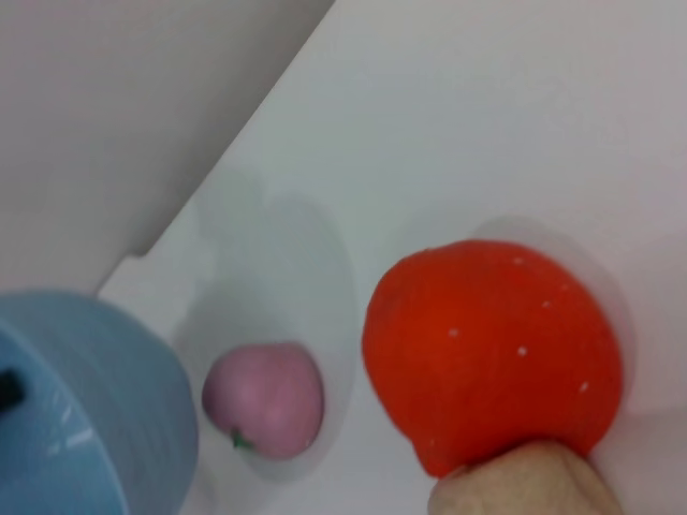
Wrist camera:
| the red fruit @ <494, 354> distance from viewpoint (cm) | 18.6 |
| distance from camera to pixel <636, 67> (cm) | 21.5 |
| the pink ball @ <263, 398> depth from viewpoint (cm) | 31.3 |
| distance from camera to pixel <578, 413> (cm) | 18.6 |
| pixel <652, 168> depth estimate (cm) | 20.7 |
